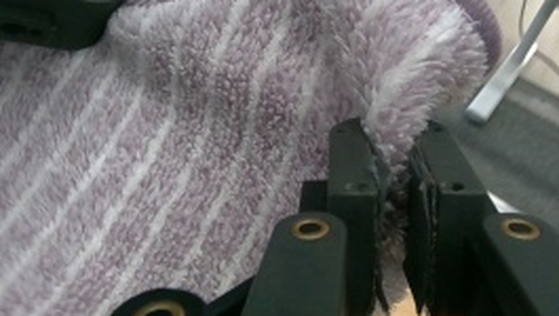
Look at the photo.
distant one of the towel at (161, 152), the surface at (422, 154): towel at (161, 152)
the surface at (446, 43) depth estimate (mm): 91
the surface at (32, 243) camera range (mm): 150
